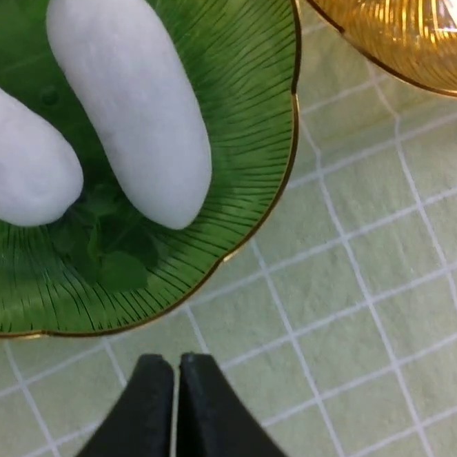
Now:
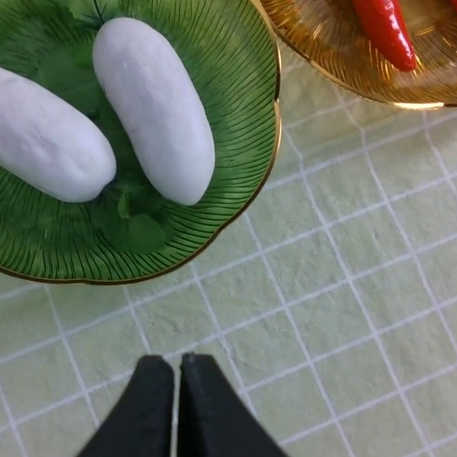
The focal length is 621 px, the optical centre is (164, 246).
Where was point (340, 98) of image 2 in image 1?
[370, 72]
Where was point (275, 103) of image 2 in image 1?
[293, 91]
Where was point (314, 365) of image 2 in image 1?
[323, 402]
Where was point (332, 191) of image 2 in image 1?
[354, 193]
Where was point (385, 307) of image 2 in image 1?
[408, 333]
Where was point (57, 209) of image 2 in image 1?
[8, 226]
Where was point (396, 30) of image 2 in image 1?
out of view
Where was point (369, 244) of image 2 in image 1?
[395, 258]
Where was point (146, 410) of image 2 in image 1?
on the gripper
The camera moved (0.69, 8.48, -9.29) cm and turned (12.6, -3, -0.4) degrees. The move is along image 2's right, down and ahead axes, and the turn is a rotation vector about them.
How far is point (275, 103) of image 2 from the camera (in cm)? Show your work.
Match in image 1: (293, 91)
Lens distortion: small
With the camera's turn undone = (293, 91) rotated by (-12.6, 3, 0.4) degrees = (324, 231)
Disparity in y = 231 - 103 = 128 px
Pixels from centre = 231 - 246 = -15 px
Depth = (focal length × move down - pixels from centre × move ahead) / disparity = (621 × 8.48 - (-15) × (-9.29)) / 128 = (5266.08 - 139.35) / 128 = 5126.73 / 128 = 40.1 cm
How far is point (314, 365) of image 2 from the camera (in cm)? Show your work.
Match in image 1: (323, 402)
Lens distortion: small
With the camera's turn undone = (323, 402) rotated by (-12.6, 3, 0.4) degrees = (372, 564)
Disparity in y = 564 - 365 = 199 px
Pixels from centre = 564 - 246 = 318 px
Depth = (focal length × move down - pixels from centre × move ahead) / disparity = (621 × 8.48 - 318 × (-9.29)) / 199 = (5266.08 - (-2954.22)) / 199 = 8220.3 / 199 = 41.3 cm
